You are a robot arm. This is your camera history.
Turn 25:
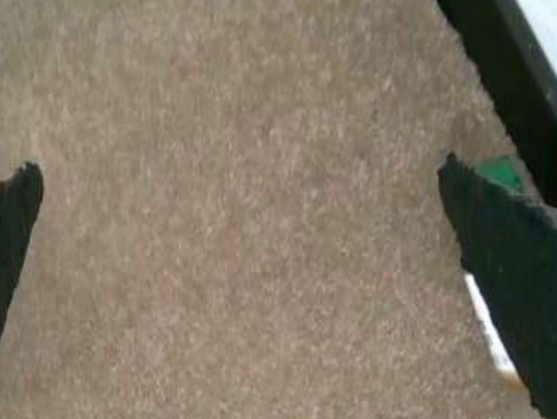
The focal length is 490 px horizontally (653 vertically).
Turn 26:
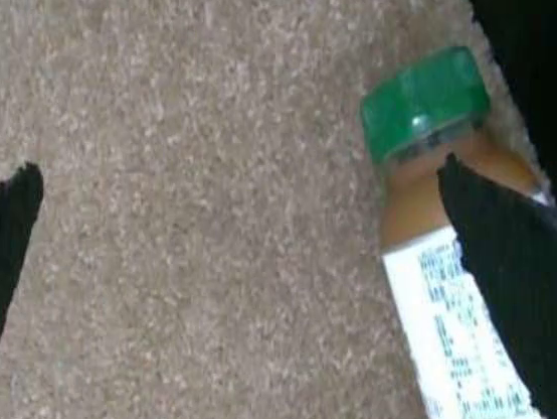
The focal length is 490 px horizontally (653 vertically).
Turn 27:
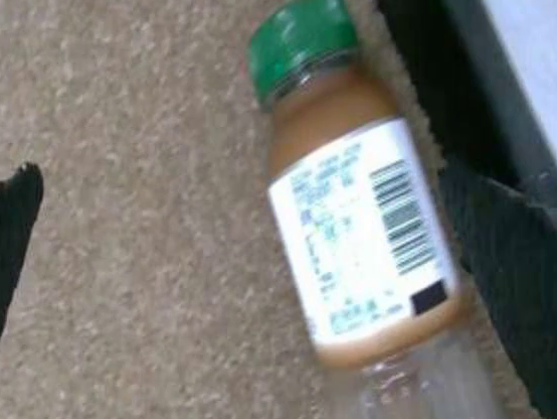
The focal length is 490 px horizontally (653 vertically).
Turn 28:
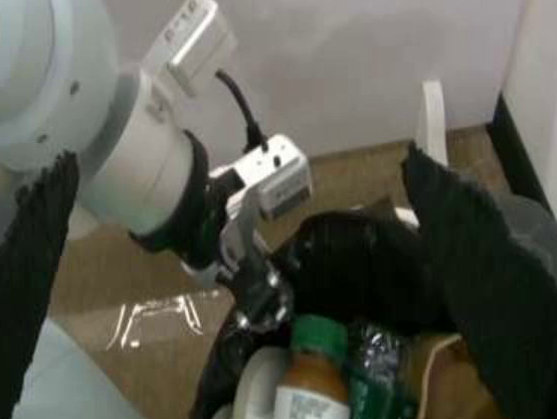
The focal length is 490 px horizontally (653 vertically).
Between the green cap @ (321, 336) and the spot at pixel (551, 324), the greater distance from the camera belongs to the green cap @ (321, 336).
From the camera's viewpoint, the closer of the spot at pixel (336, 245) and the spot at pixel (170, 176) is the spot at pixel (170, 176).
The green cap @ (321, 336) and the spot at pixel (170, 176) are seventeen centimetres apart.
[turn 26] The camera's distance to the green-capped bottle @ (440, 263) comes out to sixteen centimetres.
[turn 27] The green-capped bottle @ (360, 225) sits sixteen centimetres from the camera.
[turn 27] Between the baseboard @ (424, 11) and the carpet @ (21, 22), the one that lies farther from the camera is the carpet.
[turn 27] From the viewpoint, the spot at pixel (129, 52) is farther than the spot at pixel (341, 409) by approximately four centimetres.
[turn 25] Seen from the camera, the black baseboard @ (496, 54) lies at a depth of thirty-four centimetres.
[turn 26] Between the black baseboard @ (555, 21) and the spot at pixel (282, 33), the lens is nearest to the black baseboard @ (555, 21).
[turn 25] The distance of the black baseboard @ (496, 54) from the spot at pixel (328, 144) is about eleven centimetres.
